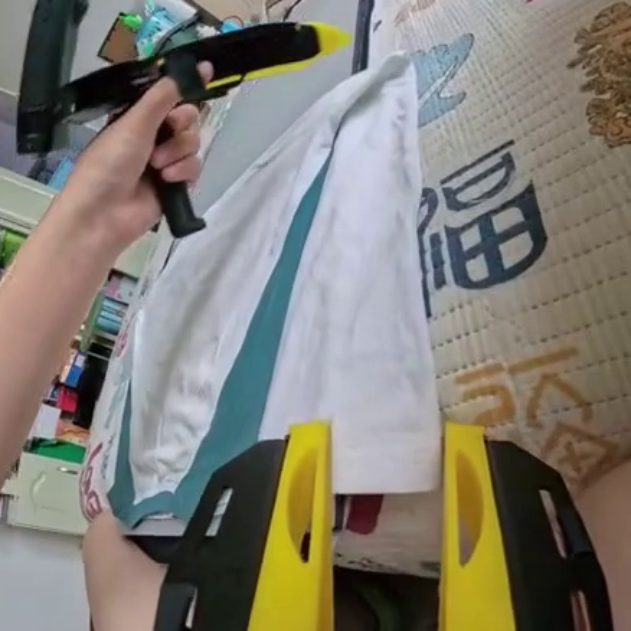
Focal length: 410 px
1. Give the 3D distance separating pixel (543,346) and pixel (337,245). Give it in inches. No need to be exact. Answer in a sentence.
A straight line from pixel (543,346) to pixel (337,245) would be 6 in long.
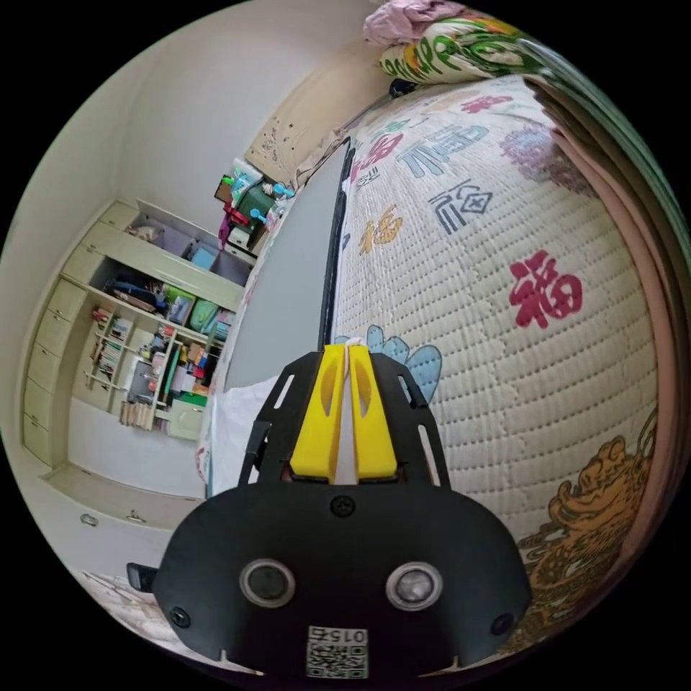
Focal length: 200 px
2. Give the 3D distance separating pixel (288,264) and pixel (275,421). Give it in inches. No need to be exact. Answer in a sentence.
A straight line from pixel (288,264) to pixel (275,421) would be 19 in long.
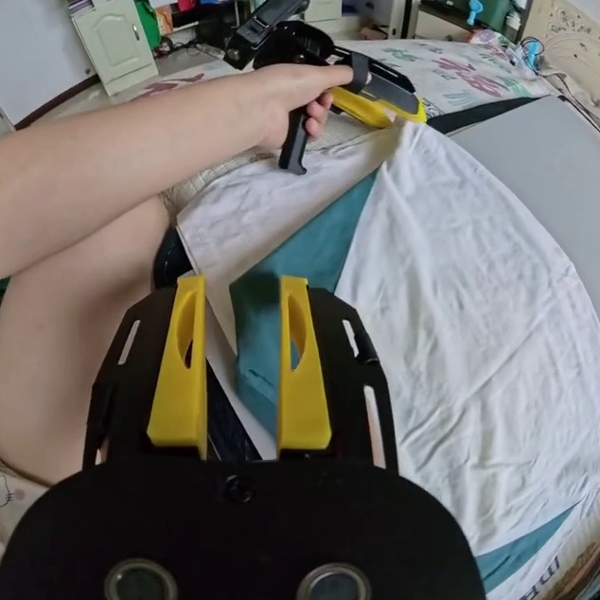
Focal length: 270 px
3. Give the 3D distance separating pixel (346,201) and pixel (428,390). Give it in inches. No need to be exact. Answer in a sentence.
A straight line from pixel (346,201) to pixel (428,390) would be 6 in long.
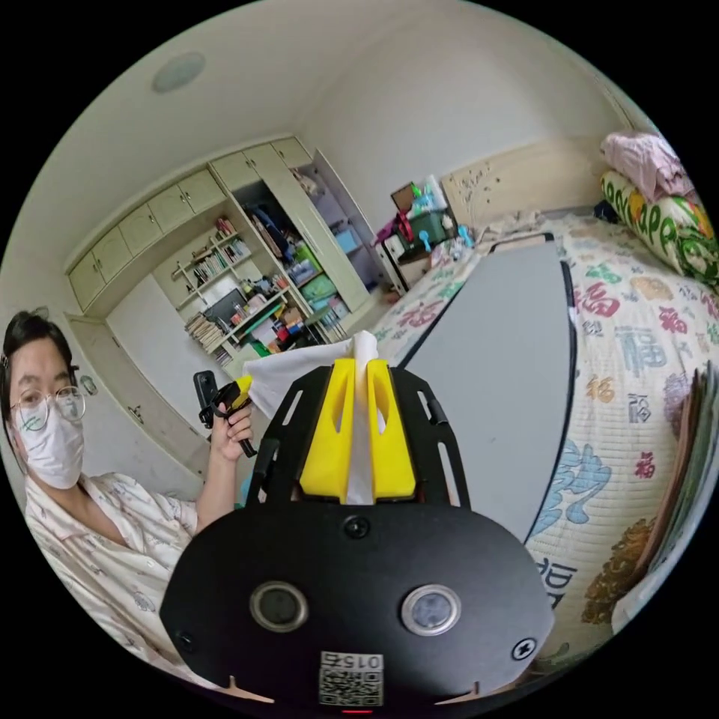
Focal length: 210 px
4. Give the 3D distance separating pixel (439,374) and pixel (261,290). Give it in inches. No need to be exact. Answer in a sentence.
A straight line from pixel (439,374) to pixel (261,290) would be 106 in long.
